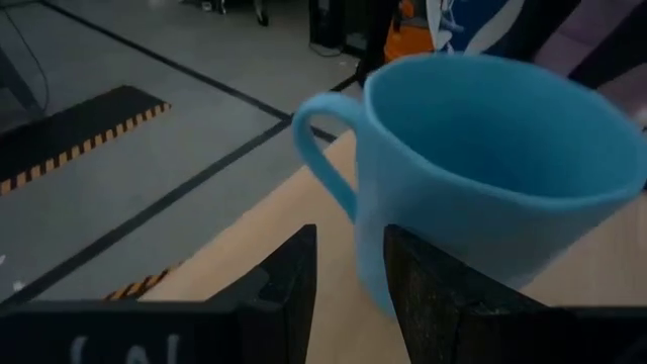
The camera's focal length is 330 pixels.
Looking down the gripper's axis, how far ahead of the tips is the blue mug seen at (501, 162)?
1.9 inches
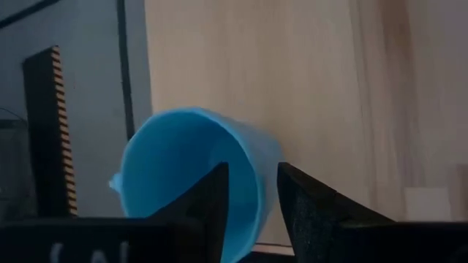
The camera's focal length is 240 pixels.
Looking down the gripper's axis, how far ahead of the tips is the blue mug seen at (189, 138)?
2.5 inches
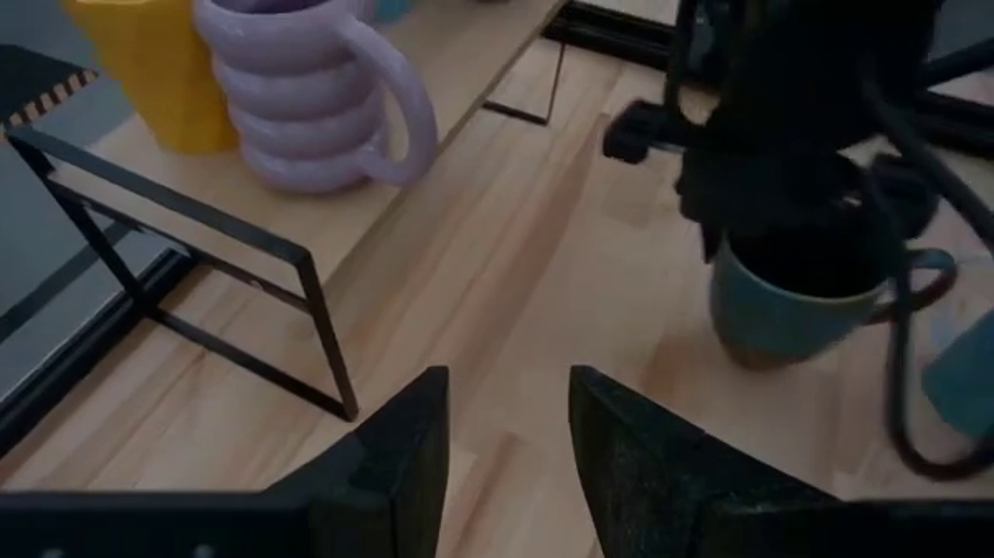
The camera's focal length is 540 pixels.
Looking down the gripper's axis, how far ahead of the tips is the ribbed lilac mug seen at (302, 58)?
6.7 inches
